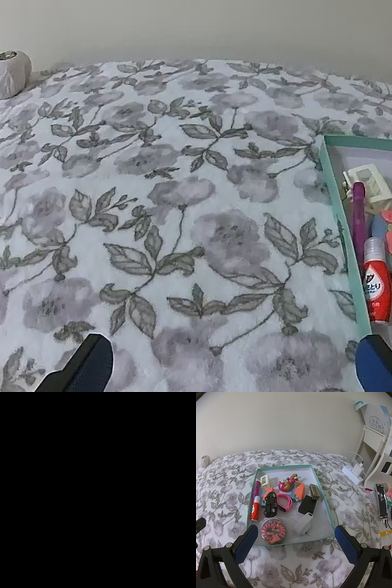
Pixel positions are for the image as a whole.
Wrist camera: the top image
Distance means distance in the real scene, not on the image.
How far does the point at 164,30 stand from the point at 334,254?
0.517 metres

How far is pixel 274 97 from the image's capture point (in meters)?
0.472

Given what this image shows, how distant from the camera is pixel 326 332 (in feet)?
0.762

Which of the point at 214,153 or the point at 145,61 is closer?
the point at 214,153

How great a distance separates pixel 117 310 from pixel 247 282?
115mm

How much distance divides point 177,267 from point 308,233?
0.420 feet

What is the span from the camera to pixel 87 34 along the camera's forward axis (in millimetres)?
619

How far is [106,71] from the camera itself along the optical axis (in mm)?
599

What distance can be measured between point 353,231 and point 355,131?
0.632 feet

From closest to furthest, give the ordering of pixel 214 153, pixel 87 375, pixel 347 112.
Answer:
1. pixel 87 375
2. pixel 214 153
3. pixel 347 112

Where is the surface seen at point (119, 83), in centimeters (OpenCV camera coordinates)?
(-13.6, -20.0, 55.2)

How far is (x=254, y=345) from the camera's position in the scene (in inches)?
9.14

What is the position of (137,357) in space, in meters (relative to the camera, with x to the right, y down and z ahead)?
(-0.048, 0.124, 0.233)

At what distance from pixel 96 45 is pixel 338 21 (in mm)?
474

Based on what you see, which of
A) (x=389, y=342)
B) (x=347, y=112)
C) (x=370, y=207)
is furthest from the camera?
(x=347, y=112)

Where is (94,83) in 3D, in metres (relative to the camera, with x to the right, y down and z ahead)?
(-0.189, -0.212, 0.569)

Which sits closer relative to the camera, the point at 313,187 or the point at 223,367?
the point at 223,367

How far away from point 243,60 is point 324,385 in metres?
0.547

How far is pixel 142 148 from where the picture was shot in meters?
0.411

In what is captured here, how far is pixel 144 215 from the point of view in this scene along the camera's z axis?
33.4 cm

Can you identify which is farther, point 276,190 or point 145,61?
point 145,61

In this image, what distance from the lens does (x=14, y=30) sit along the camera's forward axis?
0.635 metres

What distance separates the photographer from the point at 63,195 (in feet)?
1.208
